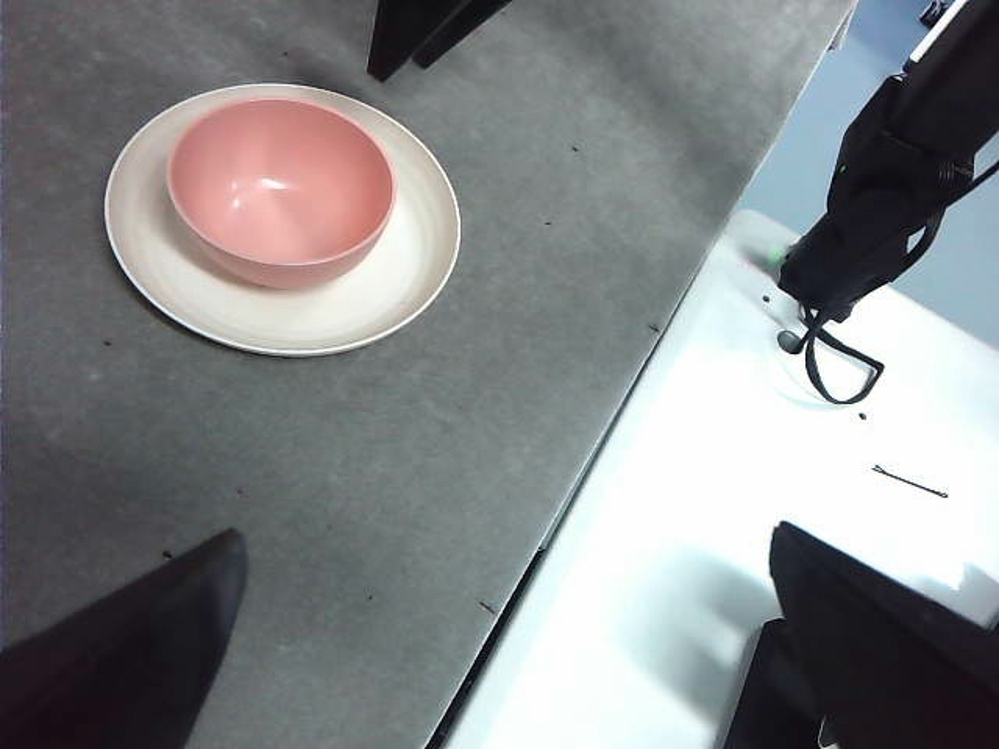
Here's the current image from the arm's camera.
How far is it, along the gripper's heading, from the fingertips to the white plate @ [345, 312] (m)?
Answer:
0.301 metres
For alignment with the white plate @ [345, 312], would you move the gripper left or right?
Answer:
Left
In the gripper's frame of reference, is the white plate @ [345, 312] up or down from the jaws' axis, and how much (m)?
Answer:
Down by 0.041 metres
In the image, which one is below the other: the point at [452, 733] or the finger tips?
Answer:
The point at [452, 733]
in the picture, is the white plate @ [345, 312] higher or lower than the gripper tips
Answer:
Higher
